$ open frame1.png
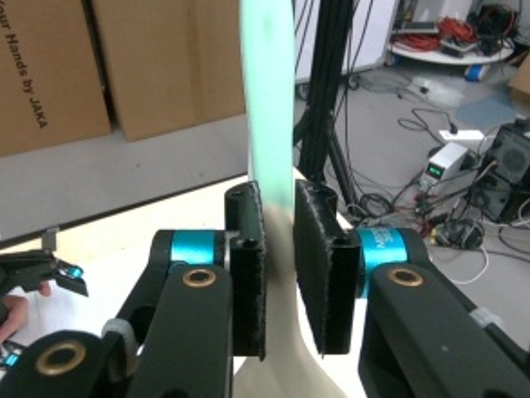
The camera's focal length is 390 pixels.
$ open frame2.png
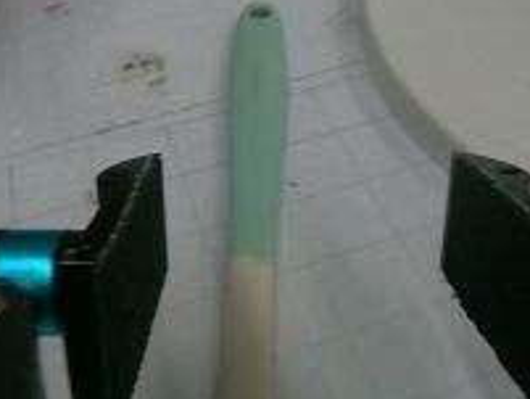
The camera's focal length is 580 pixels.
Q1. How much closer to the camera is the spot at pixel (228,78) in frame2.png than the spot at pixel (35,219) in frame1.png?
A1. 1.26 meters

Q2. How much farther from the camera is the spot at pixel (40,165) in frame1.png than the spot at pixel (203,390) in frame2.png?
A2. 1.57 meters

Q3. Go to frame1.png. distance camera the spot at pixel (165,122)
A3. 1.86 meters

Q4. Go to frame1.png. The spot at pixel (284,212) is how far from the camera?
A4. 0.12 meters

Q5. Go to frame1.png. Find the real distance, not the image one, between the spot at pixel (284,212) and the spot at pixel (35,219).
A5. 1.60 meters

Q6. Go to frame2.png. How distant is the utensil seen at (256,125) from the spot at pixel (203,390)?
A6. 0.08 meters

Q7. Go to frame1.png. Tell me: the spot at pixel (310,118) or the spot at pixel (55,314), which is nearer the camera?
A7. The spot at pixel (55,314)

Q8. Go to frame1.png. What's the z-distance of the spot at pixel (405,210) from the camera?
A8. 1.59 meters

